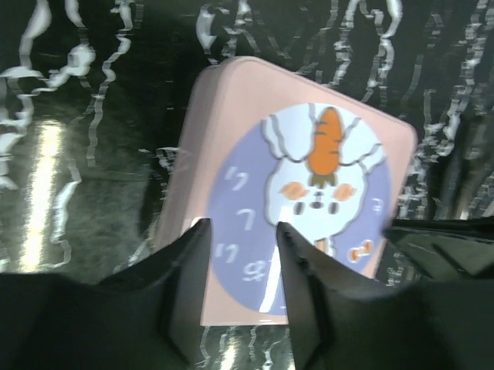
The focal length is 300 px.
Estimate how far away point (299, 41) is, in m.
0.250
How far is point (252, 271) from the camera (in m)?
0.219
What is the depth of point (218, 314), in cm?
22.0
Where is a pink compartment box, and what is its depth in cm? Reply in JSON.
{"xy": [279, 148], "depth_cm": 20.0}
